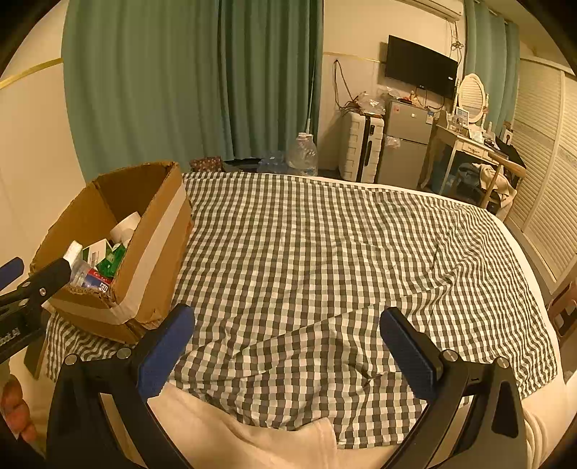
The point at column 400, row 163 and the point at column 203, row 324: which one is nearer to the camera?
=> From the camera's viewpoint, the closer of the point at column 400, row 163 and the point at column 203, row 324 is the point at column 203, row 324.
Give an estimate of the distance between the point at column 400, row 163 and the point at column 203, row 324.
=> Measured in 3D, the distance from the point at column 400, row 163 to the point at column 203, row 324 is 71.8 inches.
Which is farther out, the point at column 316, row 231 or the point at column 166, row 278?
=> Ranking the point at column 316, row 231 and the point at column 166, row 278 by depth, the farther comes out as the point at column 316, row 231.
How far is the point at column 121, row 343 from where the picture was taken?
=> The distance between the camera and the point at column 121, row 343 comes out to 8.9 inches.
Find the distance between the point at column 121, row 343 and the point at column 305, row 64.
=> From the point at column 121, row 343 to the point at column 305, row 64 it is 84.8 inches.
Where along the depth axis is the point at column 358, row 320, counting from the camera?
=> The distance between the lens and the point at column 358, row 320 is 11.1 inches.
